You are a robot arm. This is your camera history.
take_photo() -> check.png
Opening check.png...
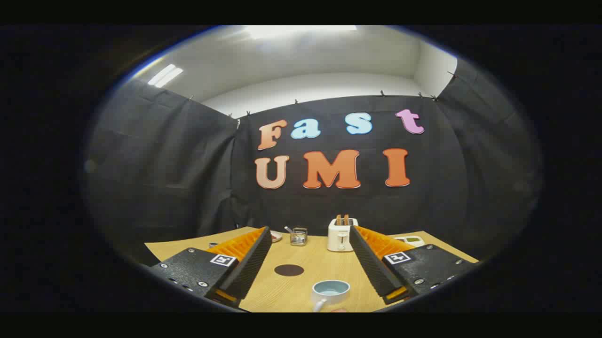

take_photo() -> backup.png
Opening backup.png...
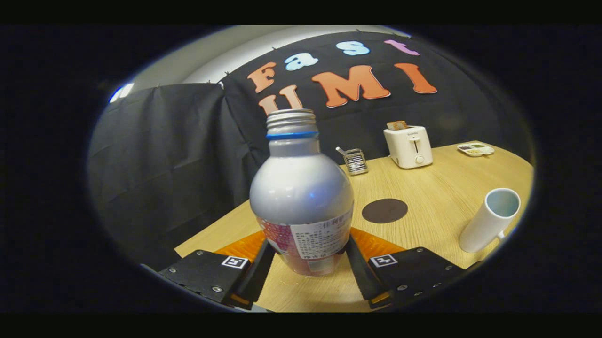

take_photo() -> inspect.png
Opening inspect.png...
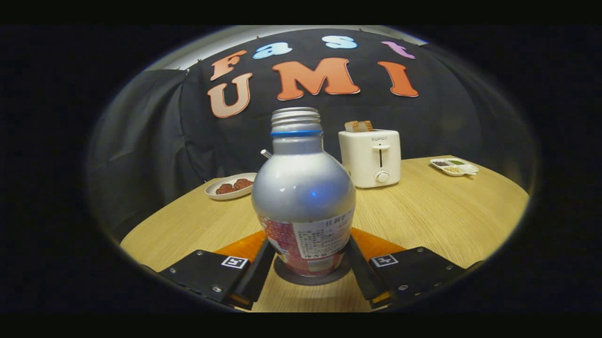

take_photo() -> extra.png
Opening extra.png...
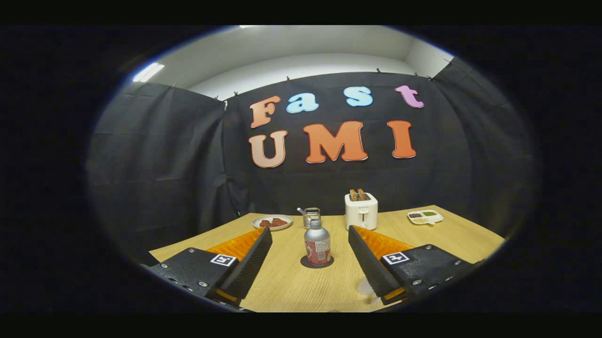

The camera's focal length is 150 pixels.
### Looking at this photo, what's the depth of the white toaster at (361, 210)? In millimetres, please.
524

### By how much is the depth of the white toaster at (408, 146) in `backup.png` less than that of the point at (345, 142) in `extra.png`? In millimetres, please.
429

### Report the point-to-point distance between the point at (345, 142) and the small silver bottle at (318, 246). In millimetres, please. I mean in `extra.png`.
669

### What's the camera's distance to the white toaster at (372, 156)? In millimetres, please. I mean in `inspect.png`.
318

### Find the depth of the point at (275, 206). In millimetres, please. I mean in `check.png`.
1025

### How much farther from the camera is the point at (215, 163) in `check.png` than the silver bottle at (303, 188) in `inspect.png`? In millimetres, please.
1029

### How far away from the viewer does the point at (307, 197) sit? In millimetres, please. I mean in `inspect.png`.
78

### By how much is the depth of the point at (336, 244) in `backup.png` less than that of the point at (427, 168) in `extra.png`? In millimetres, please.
586

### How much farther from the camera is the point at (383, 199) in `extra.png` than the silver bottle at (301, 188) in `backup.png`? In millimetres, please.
695

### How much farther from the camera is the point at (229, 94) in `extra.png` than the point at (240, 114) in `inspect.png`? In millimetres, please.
491

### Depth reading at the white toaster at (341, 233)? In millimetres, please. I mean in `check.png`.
555

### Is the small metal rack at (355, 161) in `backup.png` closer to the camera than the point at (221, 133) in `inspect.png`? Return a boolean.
True

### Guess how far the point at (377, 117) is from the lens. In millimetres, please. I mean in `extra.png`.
757

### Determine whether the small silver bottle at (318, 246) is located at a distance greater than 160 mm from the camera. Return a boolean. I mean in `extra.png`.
True

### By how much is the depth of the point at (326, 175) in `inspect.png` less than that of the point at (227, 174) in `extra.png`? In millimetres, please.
984

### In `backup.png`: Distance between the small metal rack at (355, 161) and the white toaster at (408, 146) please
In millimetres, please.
224

